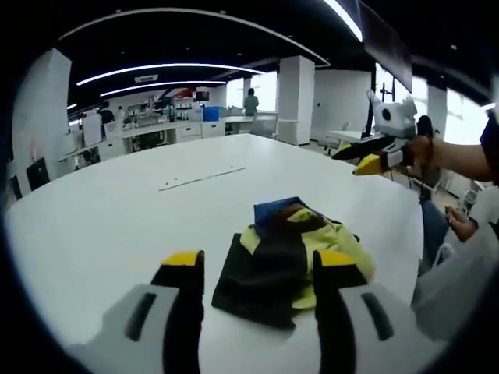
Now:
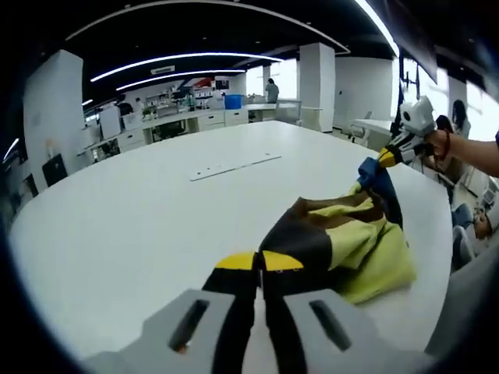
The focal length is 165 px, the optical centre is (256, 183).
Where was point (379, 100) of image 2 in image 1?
[357, 112]
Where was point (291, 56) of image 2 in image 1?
[272, 69]
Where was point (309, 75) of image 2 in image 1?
[289, 87]
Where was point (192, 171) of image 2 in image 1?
[161, 182]
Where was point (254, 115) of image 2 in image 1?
[231, 127]
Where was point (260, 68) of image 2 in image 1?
[241, 80]
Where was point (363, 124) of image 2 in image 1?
[339, 135]
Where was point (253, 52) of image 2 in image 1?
[234, 64]
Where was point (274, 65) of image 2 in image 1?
[255, 78]
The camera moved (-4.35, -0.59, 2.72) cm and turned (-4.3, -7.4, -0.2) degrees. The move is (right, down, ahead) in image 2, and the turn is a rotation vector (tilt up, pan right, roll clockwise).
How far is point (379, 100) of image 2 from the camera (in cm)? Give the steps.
In image 1: (357, 112)
Lens distortion: too large to triangulate
Estimated depth: about 323.4 cm
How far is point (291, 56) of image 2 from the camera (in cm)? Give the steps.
In image 1: (272, 69)
Lens distortion: too large to triangulate
Estimated depth: about 446.9 cm
